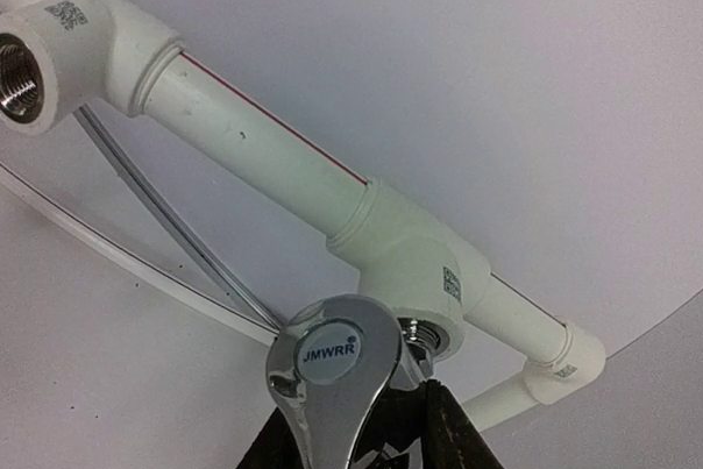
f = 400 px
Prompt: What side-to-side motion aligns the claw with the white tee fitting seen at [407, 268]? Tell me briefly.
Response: 1.3 cm to the right or so.

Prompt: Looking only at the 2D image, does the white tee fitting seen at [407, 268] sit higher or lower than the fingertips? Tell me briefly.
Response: In the 2D image, the white tee fitting seen at [407, 268] appears higher than the fingertips.

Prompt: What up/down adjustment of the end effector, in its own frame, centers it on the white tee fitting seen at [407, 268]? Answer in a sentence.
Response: Move 0.7 cm up.

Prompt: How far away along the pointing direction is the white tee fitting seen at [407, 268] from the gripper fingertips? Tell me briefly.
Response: Roughly 5.1 cm.

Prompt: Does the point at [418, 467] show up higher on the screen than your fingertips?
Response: No.

